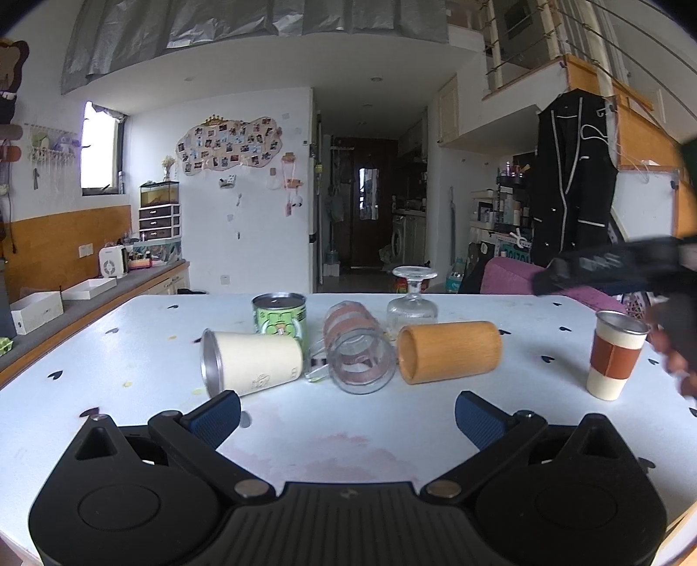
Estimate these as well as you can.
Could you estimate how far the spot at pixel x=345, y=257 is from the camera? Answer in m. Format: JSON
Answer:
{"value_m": 4.46}
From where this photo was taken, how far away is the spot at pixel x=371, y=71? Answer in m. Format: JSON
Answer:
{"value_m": 1.73}
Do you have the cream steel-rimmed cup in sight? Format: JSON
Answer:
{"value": true}
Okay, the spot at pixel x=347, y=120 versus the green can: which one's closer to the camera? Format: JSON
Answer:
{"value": "green can"}
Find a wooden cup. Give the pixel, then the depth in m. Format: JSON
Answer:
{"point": [448, 352], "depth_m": 0.35}
